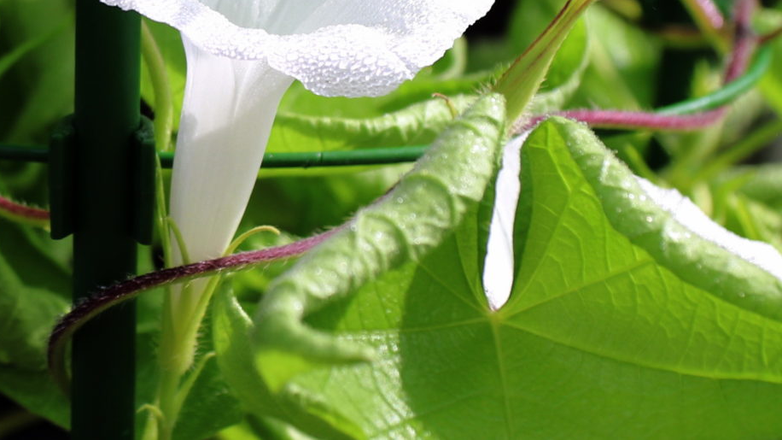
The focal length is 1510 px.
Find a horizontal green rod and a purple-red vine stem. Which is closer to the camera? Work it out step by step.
Horizontal green rod: at (359, 155), depth ≈ 28.0 cm
Purple-red vine stem: at (160, 281), depth ≈ 25.4 cm
Comparison: 25.4 < 28.0
Closer to the camera: purple-red vine stem
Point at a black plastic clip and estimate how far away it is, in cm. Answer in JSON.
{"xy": [69, 180], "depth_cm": 26.4}
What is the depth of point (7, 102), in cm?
39.2
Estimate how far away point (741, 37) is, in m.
0.415
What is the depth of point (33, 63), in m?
0.391
